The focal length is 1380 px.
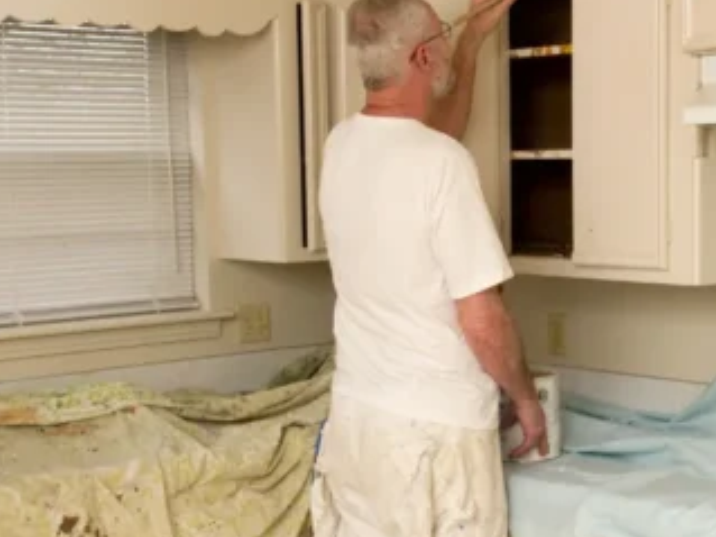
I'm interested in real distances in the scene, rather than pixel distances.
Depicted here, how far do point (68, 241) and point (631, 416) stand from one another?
56.9 inches

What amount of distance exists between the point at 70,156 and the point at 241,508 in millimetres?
1053

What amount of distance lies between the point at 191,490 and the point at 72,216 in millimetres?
918

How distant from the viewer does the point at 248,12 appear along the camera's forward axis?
3371mm

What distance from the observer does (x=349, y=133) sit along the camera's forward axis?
2698 millimetres

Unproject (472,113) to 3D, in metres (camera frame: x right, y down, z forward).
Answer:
(0.27, -0.36, 3.20)

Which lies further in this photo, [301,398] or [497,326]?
[301,398]

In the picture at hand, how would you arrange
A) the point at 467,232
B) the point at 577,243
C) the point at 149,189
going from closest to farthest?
1. the point at 467,232
2. the point at 577,243
3. the point at 149,189

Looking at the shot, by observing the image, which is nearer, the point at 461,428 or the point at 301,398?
the point at 461,428

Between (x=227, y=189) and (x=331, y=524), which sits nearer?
(x=331, y=524)

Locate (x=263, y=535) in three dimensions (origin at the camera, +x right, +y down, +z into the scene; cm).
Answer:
(-20, 57, 297)

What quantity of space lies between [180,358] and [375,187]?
121cm

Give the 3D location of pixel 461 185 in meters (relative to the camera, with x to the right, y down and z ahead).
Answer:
(0.19, -0.15, 2.54)

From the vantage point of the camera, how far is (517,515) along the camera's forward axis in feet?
8.94

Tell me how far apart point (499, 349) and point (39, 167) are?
4.59 ft

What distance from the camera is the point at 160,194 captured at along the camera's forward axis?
3.64 metres

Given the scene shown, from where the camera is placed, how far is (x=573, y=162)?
3.00 m

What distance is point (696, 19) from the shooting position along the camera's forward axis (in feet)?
8.87

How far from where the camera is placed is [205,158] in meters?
3.66

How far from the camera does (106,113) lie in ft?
11.5

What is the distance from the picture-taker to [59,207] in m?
3.46

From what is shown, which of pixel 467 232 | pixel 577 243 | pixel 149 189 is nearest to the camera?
pixel 467 232

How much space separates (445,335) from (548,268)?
23.2 inches
